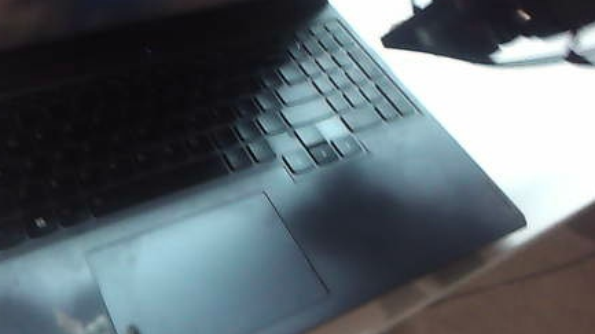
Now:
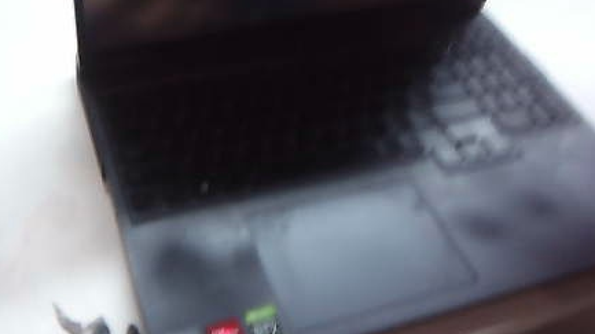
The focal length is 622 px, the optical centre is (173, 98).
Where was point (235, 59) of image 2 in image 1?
[77, 68]
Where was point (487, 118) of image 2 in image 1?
[336, 119]
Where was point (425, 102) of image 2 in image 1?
[276, 105]
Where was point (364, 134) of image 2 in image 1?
[215, 146]
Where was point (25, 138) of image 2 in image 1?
out of view
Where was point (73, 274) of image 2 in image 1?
out of view
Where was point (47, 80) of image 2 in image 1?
out of view
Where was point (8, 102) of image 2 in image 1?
out of view
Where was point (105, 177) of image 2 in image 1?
out of view
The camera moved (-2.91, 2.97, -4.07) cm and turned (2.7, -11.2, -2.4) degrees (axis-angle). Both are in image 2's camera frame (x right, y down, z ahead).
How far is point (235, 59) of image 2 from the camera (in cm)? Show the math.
Match in image 1: (77, 68)
Lens distortion: small
Corrected for the turn = (77, 68) rotated by (-2.7, 11.2, 2.4) degrees = (200, 96)
Disparity in y = 96 - 59 = 37 px
Pixels from centre = 96 - 98 = -2 px
Depth = (focal length * move down - pixels from centre * move ahead) / disparity = (622 * 2.97 - (-2) * (-4.07)) / 37 = (1847.34 - 8.14) / 37 = 1839.2 / 37 = 49.7 cm
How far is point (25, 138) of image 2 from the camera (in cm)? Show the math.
Match in image 1: out of view, so can't triangulate
Depth ≈ 45.5 cm
